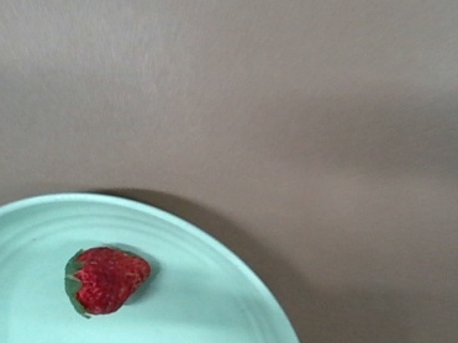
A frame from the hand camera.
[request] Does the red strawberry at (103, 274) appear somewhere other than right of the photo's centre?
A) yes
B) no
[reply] A)
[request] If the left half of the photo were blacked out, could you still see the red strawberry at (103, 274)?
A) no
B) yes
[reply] A)
